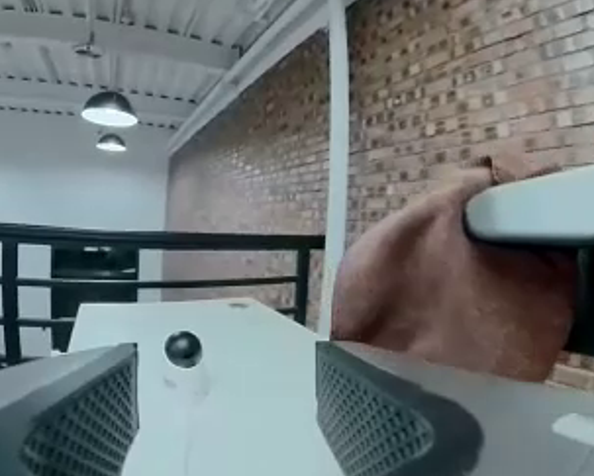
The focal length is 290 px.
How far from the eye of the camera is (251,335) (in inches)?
29.30

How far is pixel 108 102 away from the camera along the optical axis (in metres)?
1.946

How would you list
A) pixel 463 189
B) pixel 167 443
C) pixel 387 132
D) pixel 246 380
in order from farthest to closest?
1. pixel 387 132
2. pixel 246 380
3. pixel 167 443
4. pixel 463 189

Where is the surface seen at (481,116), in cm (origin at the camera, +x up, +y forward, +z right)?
(43.0, 101.0, 70.8)

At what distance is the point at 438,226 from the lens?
15.4 cm

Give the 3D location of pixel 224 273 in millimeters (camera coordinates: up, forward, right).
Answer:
(-379, 3033, -745)

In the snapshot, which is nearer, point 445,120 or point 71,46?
point 445,120

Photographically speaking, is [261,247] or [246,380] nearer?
[246,380]

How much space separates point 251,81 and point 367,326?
2.912 meters

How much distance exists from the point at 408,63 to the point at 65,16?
119.95 inches

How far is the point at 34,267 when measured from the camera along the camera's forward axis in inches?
169.24

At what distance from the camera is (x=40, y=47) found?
2.210 m

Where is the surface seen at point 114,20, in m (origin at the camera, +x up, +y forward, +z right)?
(2.137, 2.076, -1.710)

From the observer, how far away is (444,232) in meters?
0.153

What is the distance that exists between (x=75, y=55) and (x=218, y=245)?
344.3cm

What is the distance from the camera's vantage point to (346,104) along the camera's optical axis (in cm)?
141.8

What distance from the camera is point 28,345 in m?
3.966

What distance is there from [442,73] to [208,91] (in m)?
3.666

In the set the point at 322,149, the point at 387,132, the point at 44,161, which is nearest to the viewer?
the point at 387,132

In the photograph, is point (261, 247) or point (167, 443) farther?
point (261, 247)

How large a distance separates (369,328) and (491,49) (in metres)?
1.277

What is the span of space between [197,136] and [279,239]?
10.950 ft

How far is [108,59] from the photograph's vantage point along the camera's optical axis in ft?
9.179
